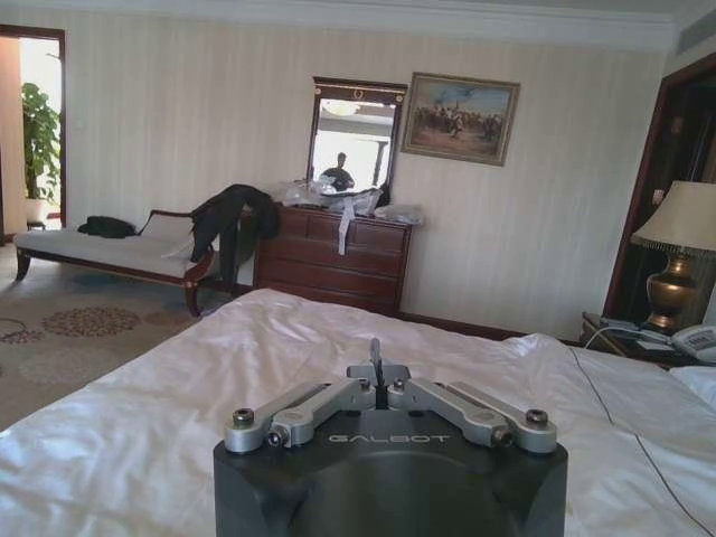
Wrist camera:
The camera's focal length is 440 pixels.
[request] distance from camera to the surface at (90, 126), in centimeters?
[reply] 403.0
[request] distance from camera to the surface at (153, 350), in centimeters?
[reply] 117.9
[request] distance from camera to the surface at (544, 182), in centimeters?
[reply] 338.7
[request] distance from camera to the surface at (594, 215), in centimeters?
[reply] 335.7
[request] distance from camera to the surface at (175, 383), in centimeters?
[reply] 102.6
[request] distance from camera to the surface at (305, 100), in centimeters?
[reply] 361.7
